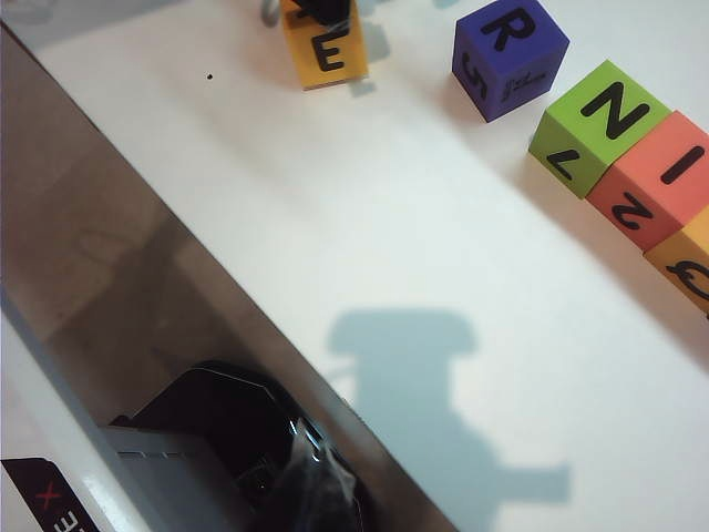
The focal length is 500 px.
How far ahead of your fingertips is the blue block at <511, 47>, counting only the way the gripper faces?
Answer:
Only counting the approach direction, the blue block at <511, 47> is forward of the fingertip plane by 0.276 m.
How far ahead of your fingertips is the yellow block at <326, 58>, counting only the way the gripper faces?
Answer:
Only counting the approach direction, the yellow block at <326, 58> is forward of the fingertip plane by 0.313 m.
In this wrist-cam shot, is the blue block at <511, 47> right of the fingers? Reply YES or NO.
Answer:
YES.
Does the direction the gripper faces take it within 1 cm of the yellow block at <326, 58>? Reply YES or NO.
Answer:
NO.
